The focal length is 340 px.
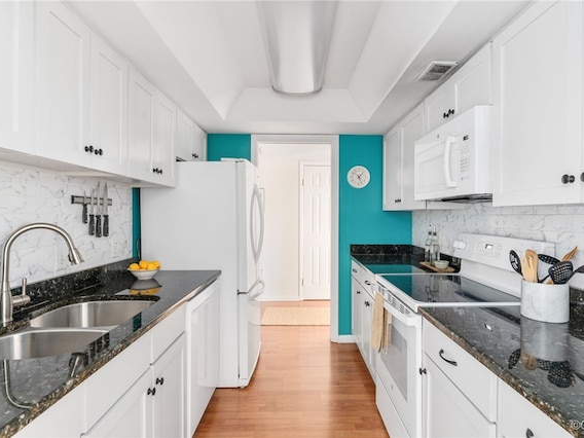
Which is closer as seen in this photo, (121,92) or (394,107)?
(121,92)

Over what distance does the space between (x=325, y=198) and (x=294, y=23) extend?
3815mm

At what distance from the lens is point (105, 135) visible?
170 centimetres

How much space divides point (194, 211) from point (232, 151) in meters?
1.21

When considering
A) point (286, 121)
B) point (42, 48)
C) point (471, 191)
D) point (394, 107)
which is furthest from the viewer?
point (286, 121)

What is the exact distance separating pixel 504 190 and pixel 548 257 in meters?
0.34

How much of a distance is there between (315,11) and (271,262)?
425 centimetres

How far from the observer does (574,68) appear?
1098 millimetres

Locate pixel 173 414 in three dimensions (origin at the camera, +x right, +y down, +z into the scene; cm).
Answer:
(-60, 100, 176)

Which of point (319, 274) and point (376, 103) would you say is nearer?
point (376, 103)

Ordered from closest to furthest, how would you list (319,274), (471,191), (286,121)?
(471,191) < (286,121) < (319,274)

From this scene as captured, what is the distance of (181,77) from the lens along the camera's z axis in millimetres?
2141

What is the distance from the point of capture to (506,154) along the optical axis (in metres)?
1.46

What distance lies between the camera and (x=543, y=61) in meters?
1.24

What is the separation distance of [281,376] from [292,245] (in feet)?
9.16

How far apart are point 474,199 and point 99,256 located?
2.38 metres

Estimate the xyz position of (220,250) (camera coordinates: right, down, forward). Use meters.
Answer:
(-0.55, 0.24, 2.68)

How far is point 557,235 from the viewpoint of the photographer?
156 centimetres

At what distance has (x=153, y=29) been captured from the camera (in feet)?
5.20

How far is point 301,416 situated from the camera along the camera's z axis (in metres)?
2.34

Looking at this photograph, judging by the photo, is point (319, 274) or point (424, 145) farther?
point (319, 274)

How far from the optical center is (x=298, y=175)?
5.50 metres

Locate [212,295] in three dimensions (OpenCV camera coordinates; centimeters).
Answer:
(-57, 55, 250)
